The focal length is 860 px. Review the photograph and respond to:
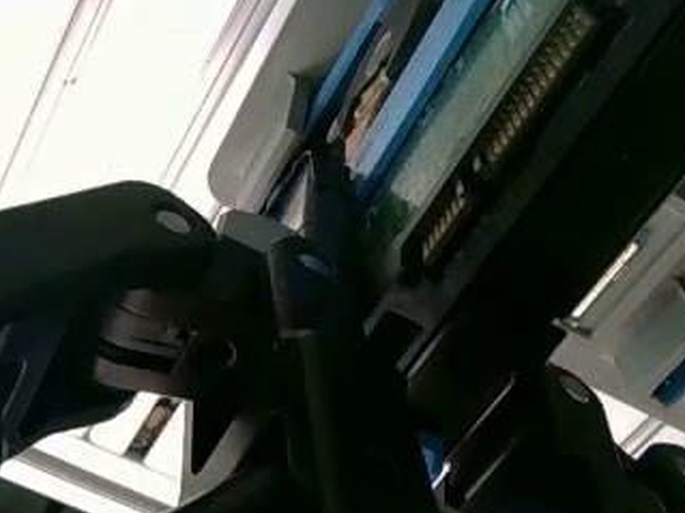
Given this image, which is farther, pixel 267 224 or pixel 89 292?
pixel 267 224

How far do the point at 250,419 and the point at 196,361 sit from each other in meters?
0.01

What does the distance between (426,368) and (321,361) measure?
2.3cm

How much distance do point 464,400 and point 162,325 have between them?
0.135ft

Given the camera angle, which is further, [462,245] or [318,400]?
[462,245]

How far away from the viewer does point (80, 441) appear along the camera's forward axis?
327 millimetres

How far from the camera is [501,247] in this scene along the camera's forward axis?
10.3 cm

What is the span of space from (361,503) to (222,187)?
0.643 feet

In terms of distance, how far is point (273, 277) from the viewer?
11.1 centimetres

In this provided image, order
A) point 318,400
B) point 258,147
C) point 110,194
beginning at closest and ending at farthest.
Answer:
point 318,400
point 110,194
point 258,147

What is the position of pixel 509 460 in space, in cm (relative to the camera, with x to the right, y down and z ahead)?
(2.3, 2.8, 11.4)

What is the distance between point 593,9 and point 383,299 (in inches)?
1.72

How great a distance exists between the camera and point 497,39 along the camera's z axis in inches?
4.86

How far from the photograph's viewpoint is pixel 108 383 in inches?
4.06

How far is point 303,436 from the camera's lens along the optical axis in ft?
0.27

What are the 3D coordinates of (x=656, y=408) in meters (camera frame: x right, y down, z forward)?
(0.112, 0.055, 0.303)

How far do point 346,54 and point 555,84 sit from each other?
0.13 m

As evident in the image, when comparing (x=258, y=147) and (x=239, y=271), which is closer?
(x=239, y=271)

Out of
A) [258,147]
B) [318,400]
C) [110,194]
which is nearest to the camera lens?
[318,400]

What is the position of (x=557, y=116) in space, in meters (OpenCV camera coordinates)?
(0.025, -0.016, 0.100)

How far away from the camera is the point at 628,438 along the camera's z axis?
0.32m

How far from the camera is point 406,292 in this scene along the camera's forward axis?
11.3 cm

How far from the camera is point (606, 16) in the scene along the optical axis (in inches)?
3.81
